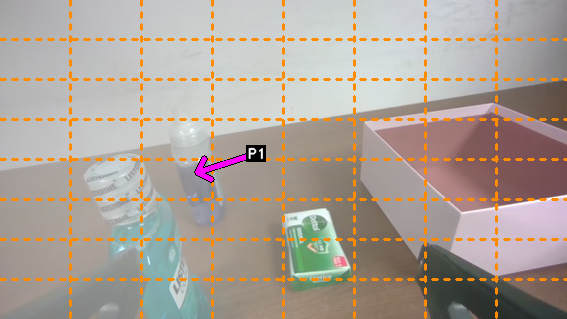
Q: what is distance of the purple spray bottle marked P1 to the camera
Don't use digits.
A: Three hundred thirty millimetres.
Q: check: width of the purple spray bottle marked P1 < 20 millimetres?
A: No.
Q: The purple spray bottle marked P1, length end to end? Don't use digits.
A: One hundred thirty-eight millimetres.
